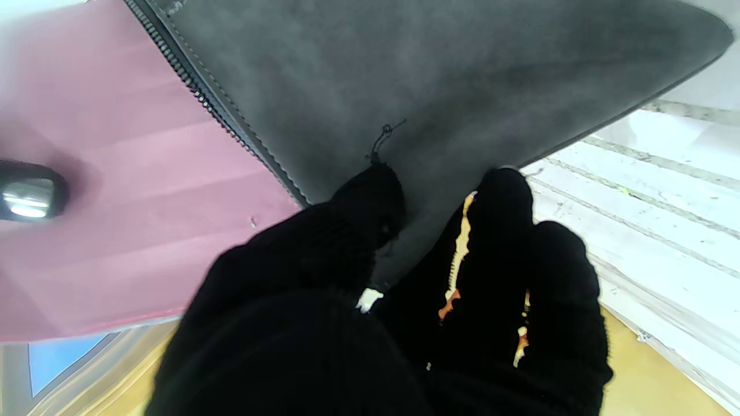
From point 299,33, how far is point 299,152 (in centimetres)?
4.5

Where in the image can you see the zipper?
(231,123)

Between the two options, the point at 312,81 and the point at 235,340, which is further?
the point at 312,81

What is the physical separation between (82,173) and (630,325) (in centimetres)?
61.5

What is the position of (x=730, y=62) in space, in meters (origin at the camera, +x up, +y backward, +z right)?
(0.062, -0.127, 0.151)

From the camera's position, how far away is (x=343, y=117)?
12.7 centimetres

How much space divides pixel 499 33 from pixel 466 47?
0.012 meters

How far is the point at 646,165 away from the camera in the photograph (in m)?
0.205

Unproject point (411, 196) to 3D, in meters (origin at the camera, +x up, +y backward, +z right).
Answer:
(0.006, -0.120, 0.017)

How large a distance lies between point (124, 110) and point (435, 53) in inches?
6.97

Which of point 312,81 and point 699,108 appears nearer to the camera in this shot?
point 312,81

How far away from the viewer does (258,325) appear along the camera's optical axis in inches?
2.10

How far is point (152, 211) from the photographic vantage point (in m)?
0.190

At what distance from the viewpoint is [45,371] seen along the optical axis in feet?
2.078

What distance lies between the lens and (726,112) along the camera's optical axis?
0.143m

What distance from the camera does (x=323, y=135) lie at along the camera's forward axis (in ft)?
0.422

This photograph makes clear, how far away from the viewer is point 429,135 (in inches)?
4.82

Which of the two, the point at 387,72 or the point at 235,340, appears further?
the point at 387,72
